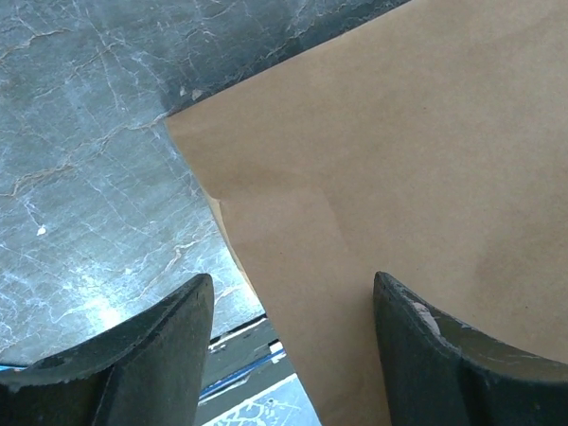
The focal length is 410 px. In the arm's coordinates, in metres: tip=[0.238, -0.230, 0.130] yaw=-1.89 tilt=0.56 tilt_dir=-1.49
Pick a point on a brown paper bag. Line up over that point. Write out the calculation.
Brown paper bag: pixel (453, 153)
Spot straight below the gripper: (267, 248)
Error right in the picture ≈ 0.091 m
Error up in the picture ≈ 0.020 m
Picture right, in the arm's axes = (cos(yaw), sin(yaw)) = (cos(-1.89), sin(-1.89)) = (-0.314, -0.949)
Picture up, in the arm's axes = (-sin(yaw), cos(yaw)) = (0.949, -0.314)
Move = error right × picture right + error up × picture up = 0.091 × (-0.314, -0.949) + 0.020 × (0.949, -0.314) = (-0.010, -0.093) m
Target = tip + move = (0.238, -0.230) + (-0.010, -0.093) = (0.228, -0.323) m
Distance to move = √((-0.010)² + (-0.093)²) = 0.094 m
Lined up to begin with (within 0.02 m)? 0.094 ≥ 0.02, so no
